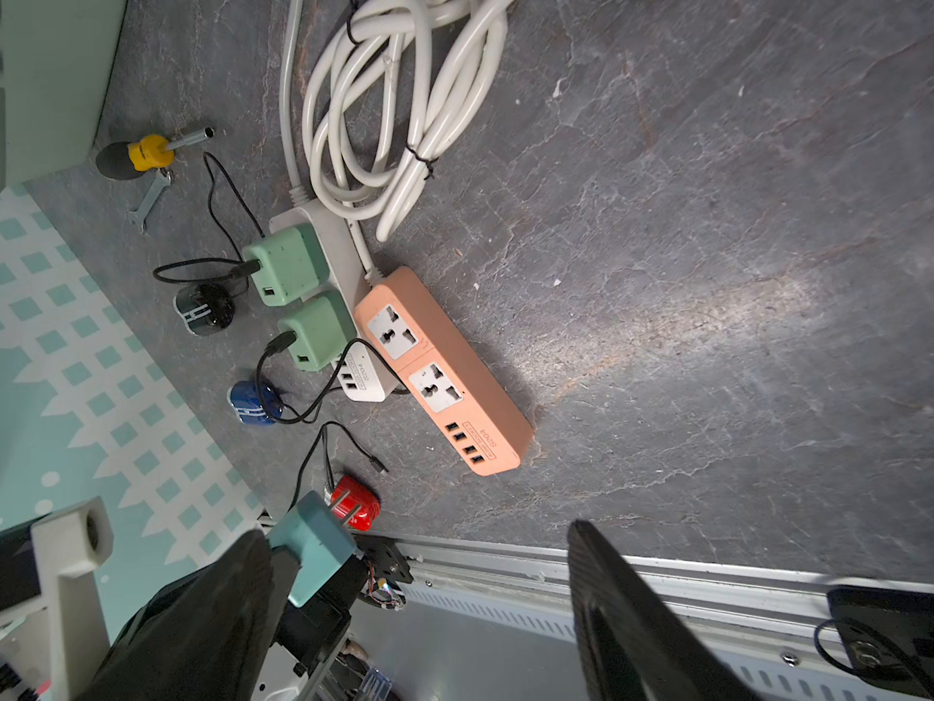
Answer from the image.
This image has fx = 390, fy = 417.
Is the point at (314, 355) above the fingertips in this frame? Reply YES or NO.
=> YES.
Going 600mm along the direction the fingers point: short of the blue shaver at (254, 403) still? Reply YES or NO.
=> NO
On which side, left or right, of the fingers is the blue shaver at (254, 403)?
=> My answer: left.
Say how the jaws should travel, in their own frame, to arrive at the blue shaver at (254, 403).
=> It's 197mm to the left, 190mm down and 331mm forward.
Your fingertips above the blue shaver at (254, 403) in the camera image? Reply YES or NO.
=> NO.
